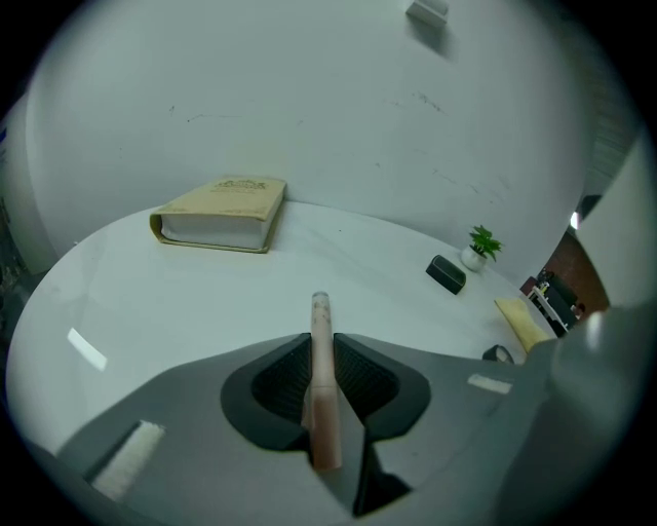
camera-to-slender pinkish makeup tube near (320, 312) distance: 128 millimeters
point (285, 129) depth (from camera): 258 millimeters
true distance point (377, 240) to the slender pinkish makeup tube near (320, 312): 201 millimeters
